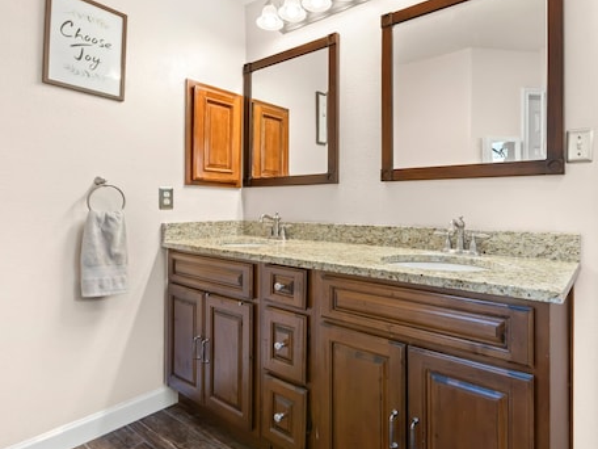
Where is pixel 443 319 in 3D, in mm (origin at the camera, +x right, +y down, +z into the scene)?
(390, 252, 1009)

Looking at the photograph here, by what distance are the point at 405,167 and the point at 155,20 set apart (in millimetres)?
1437

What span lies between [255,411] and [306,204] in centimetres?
102

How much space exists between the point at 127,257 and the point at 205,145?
71cm

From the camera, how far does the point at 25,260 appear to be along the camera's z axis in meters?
1.59

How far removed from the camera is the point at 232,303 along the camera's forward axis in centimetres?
163

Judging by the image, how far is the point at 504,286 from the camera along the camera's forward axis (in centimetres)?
89

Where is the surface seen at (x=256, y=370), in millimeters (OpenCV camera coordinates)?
(-162, 574, 1556)

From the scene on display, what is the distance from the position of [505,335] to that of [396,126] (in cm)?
107

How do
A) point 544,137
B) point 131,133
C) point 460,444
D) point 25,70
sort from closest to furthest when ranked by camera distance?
1. point 460,444
2. point 544,137
3. point 25,70
4. point 131,133

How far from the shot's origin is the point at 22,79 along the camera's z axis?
1545 mm

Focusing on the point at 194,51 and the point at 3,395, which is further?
the point at 194,51

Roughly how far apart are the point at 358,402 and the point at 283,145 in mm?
1408

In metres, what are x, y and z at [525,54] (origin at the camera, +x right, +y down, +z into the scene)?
(0.85, -0.64, 1.36)

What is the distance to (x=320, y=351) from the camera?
51.6 inches

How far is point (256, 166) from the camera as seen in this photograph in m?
2.30

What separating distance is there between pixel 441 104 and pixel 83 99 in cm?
155

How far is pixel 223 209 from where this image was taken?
2283 mm

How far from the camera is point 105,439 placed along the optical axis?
180 centimetres

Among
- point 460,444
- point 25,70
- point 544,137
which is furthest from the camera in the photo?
point 25,70

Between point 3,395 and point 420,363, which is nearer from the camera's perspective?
point 420,363

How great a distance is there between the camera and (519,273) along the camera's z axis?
3.46ft

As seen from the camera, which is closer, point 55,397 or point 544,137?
point 544,137
